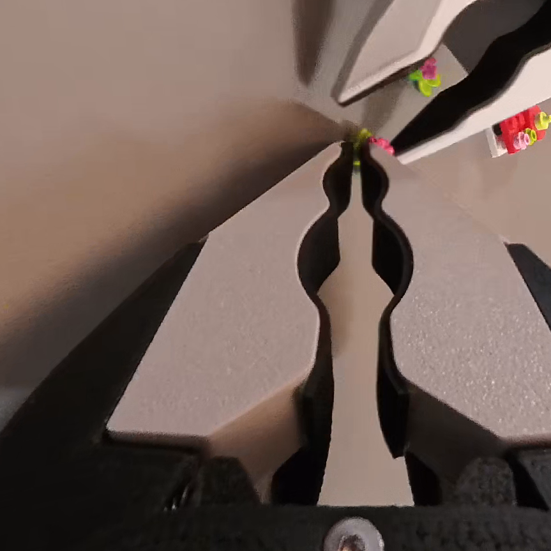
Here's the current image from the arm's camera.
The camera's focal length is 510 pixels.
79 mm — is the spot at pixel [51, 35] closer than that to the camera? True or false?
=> False.
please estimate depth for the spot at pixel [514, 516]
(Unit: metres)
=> 0.054 m from the camera.
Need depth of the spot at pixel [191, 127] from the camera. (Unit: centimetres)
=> About 12.3 cm from the camera.
